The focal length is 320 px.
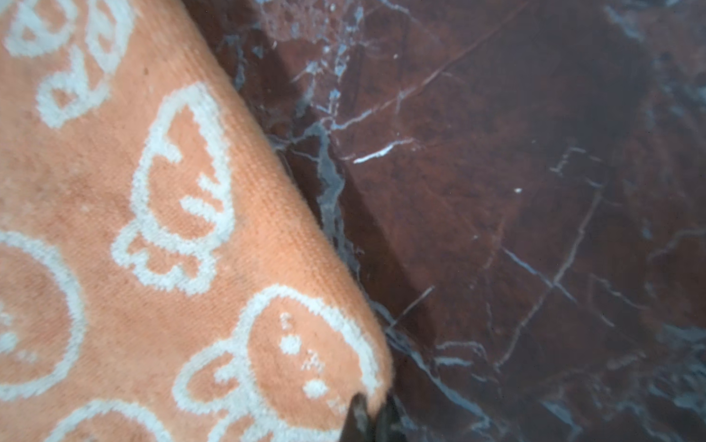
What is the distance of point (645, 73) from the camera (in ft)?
0.331

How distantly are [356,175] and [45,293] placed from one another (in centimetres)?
10.3

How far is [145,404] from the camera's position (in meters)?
0.106

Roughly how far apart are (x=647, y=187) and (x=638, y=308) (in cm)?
3.8

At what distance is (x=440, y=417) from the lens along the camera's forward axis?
106 millimetres

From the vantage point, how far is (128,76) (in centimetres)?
9.8

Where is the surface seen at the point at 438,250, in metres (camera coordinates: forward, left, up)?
(0.105, -0.029, -0.009)

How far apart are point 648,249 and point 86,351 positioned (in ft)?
0.609

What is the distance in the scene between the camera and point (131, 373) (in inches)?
4.15

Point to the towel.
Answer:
(97, 234)

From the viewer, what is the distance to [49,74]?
4.00 inches

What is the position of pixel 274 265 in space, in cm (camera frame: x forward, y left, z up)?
(9.7, 2.3, -1.3)

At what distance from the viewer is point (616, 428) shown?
103 millimetres

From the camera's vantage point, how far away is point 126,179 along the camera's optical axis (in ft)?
0.333

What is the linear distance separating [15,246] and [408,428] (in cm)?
13.6
